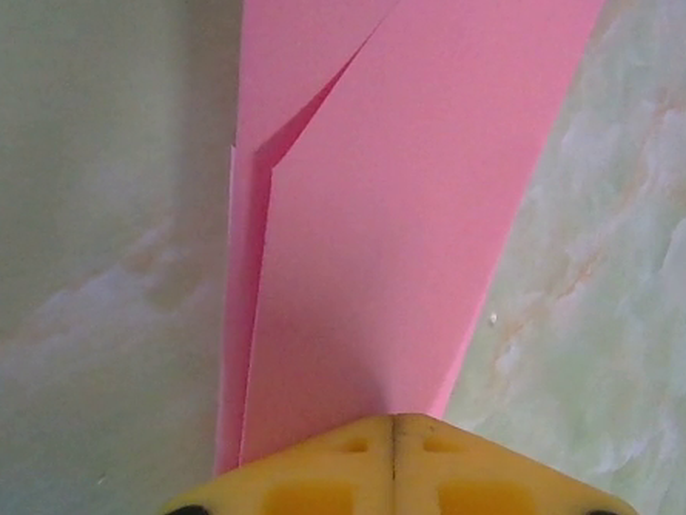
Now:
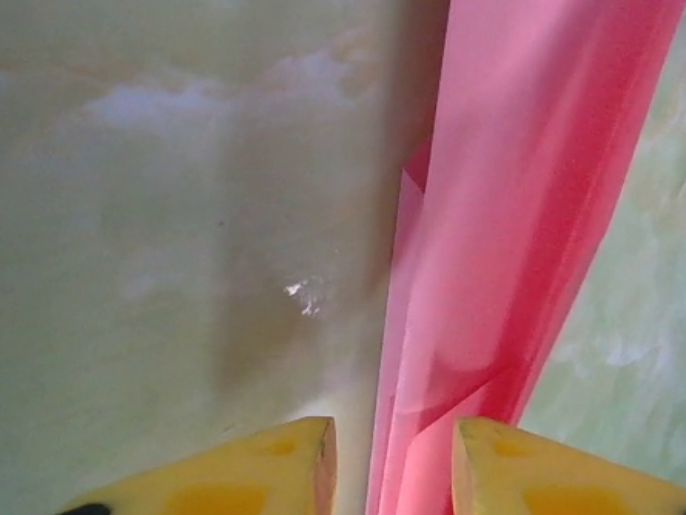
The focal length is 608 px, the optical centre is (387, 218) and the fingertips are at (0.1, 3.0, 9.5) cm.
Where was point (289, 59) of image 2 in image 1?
[62, 293]
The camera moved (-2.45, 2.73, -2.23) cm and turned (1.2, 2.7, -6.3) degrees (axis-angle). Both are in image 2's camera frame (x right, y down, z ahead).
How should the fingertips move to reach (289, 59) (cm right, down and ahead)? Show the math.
Same point in image 1: (62, 293)
Lens distortion: small
With the camera's turn undone = (62, 293) rotated by (-1.2, -2.7, 6.3) degrees = (16, 269)
Disparity in x = 16 - 289 = -273 px
Pixels from centre = 16 - 387 = -371 px
Depth = (focal length · move right - pixels from centre · move ahead) / disparity = (608 · (-2.45) - (-371) · (-2.23)) / (-273) = (-1489.6 - 827.33) / (-273) = -2316.93 / (-273) = 8.5 cm
Right of the camera = (x - centre x) · depth / focal length = (289 - 387) · 8.5 / 608 = -1.4 cm
Down from the camera = (y - centre y) · depth / focal length = (59 - 218) · 8.5 / 608 = -2.2 cm
Offset = (right, down, depth) - fingertips = (-1.4, -2.2, 8.5) - (0.1, 3.0, 9.5) = (-1.5, -5.2, -1.0) cm
Between the fingers? no
